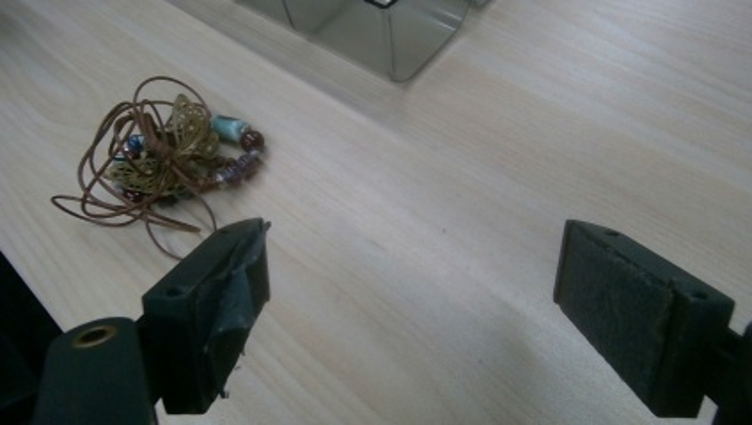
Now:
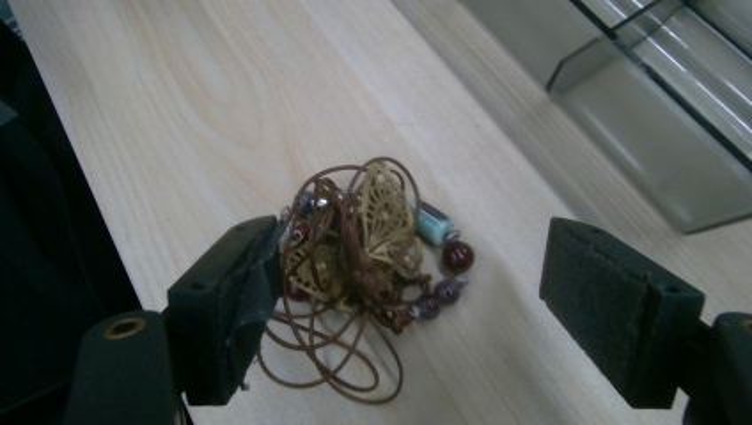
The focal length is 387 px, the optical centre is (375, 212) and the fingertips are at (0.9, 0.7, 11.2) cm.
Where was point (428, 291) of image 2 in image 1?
[229, 165]
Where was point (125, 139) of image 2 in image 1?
out of view
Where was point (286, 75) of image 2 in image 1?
[118, 77]
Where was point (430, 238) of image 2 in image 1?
[230, 137]
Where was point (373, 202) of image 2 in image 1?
[181, 123]
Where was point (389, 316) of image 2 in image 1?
[200, 184]
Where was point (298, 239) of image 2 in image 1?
[127, 159]
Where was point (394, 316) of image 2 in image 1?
[203, 183]
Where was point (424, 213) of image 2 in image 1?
[220, 120]
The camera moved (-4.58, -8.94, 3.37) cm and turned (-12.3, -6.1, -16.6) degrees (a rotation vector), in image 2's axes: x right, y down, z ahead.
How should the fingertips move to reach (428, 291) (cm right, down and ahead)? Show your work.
In image 1: (229, 165)
Lens distortion: small
With the camera's turn undone = (229, 165) rotated by (12.3, 6.1, 16.6) degrees = (299, 45)
Parallax in y = 45 - 291 = -246 px
Pixels from centre = 45 - 212 = -167 px
Depth = (focal length * move down - pixels from centre * move ahead) / parallax = (387 * (-8.94) - (-167) * 3.37) / (-246) = (-3459.78 - (-562.79)) / (-246) = -2896.99 / (-246) = 11.8 cm
Right of the camera = (x - centre x) * depth / focal length = (428 - 375) * 11.8 / 387 = 1.6 cm
Down from the camera = (y - centre y) * depth / focal length = (291 - 212) * 11.8 / 387 = 2.4 cm
Offset = (right, down, depth) - fingertips = (1.6, 2.4, 11.8) - (0.9, 0.7, 11.2) = (0.7, 1.7, 0.6) cm
Between the fingers? no
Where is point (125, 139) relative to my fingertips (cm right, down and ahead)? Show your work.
In image 1: out of view, so can't triangulate
Depth ~ 15.3 cm
Right of the camera = (x - centre x) * depth / focal length = (125 - 375) * 15.3 / 387 = -9.9 cm
Down from the camera = (y - centre y) * depth / focal length = (139 - 212) * 15.3 / 387 = -2.9 cm
Offset = (right, down, depth) - fingertips = (-9.9, -2.9, 15.3) - (0.9, 0.7, 11.2) = (-10.8, -3.6, 4.1) cm
Between the fingers? no
